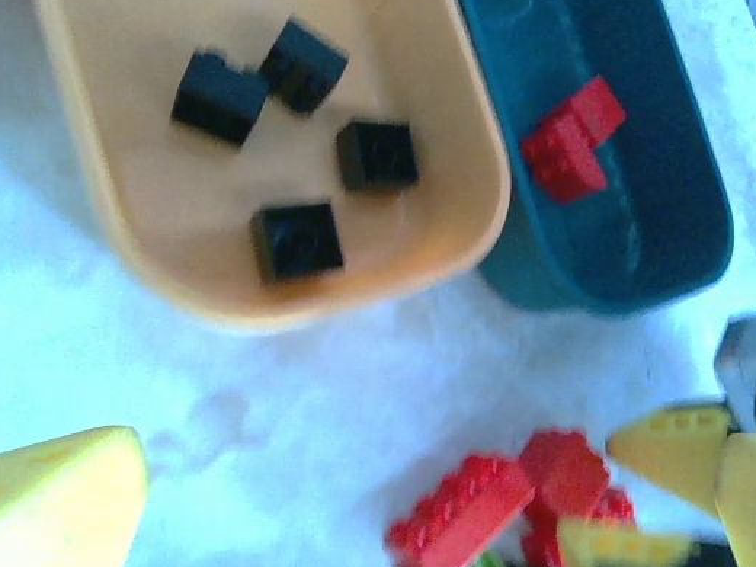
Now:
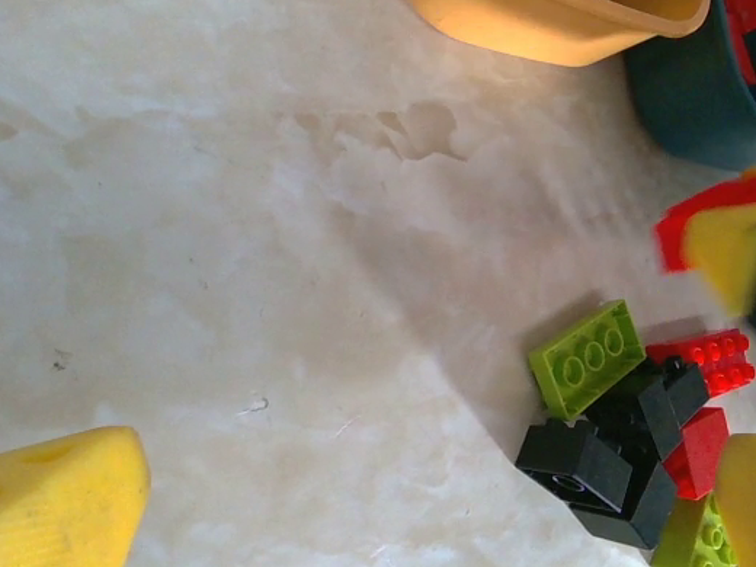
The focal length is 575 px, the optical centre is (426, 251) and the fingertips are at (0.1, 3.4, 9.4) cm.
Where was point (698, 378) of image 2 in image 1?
out of view
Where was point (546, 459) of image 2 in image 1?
out of view
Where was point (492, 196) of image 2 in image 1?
[304, 465]
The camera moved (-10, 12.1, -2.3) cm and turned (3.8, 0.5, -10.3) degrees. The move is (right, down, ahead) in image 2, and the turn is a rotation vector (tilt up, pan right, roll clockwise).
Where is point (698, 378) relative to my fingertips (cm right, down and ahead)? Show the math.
In image 1: out of view, so can't triangulate
Estimated depth ≈ 26.9 cm
Right of the camera ≈ 12.9 cm
Down from the camera ≈ 6.0 cm
Offset = (right, down, depth) - fingertips = (12.9, 6.0, 26.9) - (0.1, 3.4, 9.4) = (12.8, 2.6, 17.5) cm
Between the fingers? no
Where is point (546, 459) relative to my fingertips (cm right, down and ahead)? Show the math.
In image 1: out of view, so can't triangulate
Estimated depth ≈ 22.6 cm
Right of the camera = (x - centre x) × depth / focal length = (546 - 426) × 22.6 / 575 = 4.7 cm
Down from the camera = (y - centre y) × depth / focal length = (459 - 251) × 22.6 / 575 = 8.2 cm
Offset = (right, down, depth) - fingertips = (4.7, 8.2, 22.6) - (0.1, 3.4, 9.4) = (4.6, 4.8, 13.2) cm
Between the fingers? no
